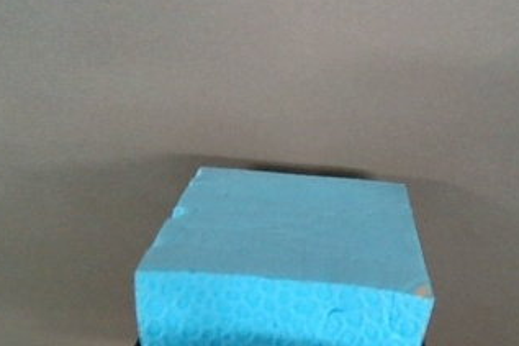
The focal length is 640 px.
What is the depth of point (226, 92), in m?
0.193
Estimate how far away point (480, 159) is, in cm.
19.8
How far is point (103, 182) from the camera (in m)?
0.202
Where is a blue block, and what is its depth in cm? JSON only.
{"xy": [284, 294], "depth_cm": 12.3}
